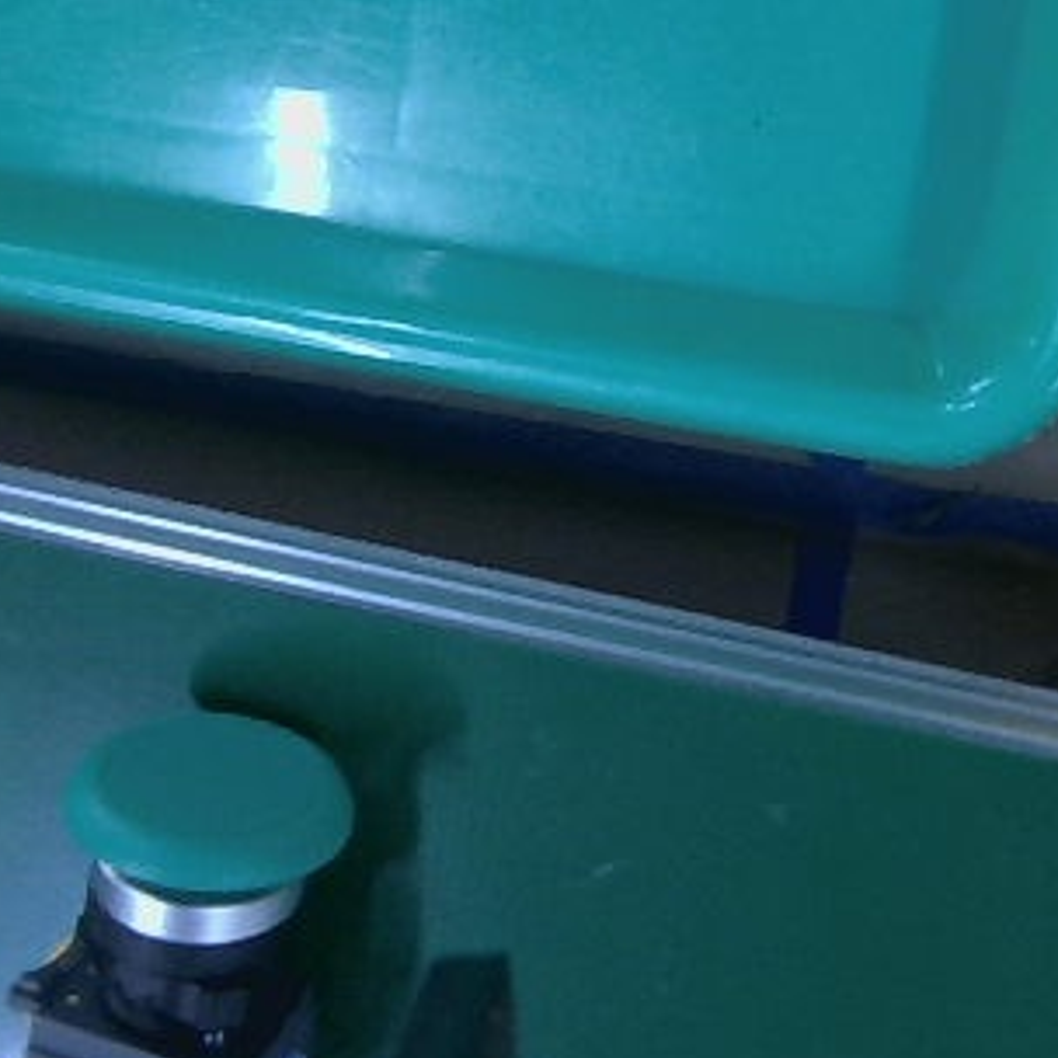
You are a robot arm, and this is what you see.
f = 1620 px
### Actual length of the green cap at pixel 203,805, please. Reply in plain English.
Roughly 3.9 cm.

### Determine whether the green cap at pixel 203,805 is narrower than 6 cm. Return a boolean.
True

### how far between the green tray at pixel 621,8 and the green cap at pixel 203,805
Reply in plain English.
My estimate is 14.6 cm.

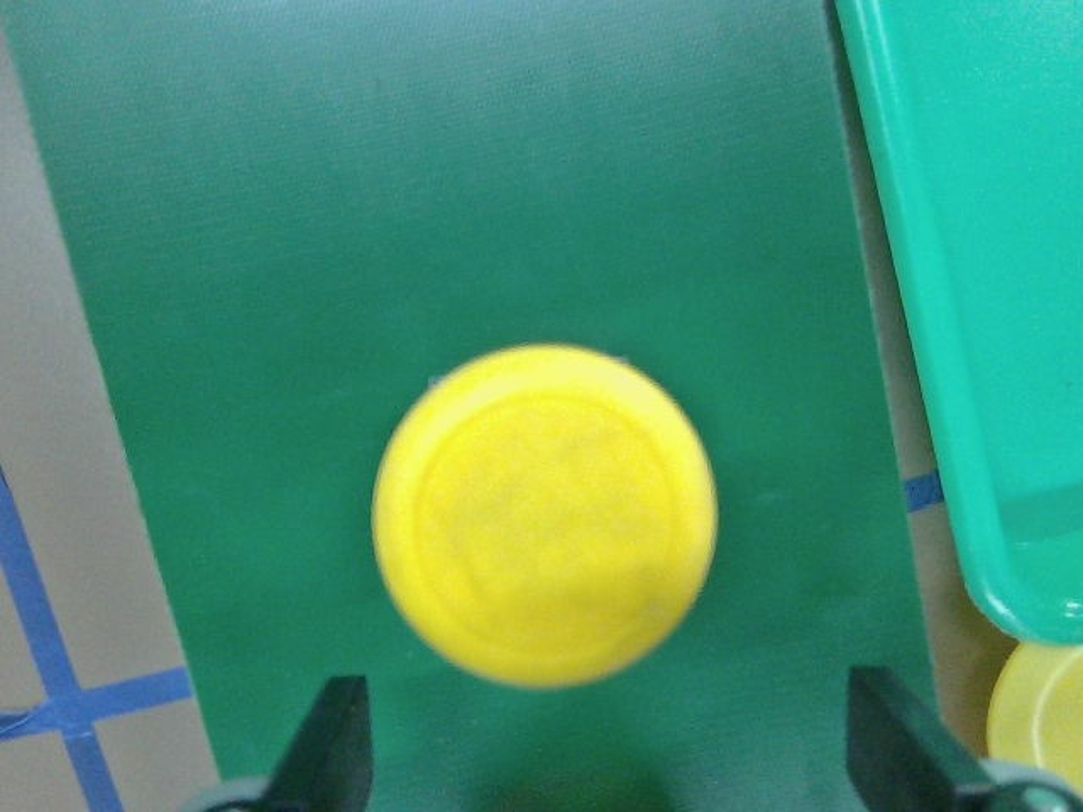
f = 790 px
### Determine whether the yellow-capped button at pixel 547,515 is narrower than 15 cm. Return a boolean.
True

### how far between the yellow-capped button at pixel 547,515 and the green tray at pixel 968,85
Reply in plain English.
My estimate is 17.1 cm.

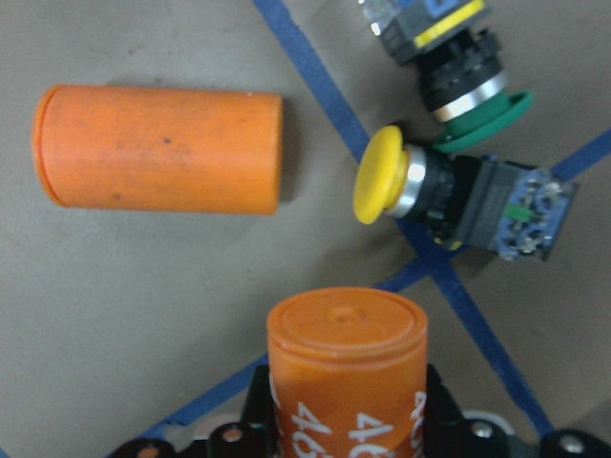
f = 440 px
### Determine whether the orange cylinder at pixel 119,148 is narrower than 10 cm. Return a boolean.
True

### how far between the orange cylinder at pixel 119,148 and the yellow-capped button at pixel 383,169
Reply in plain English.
My estimate is 10.2 cm.

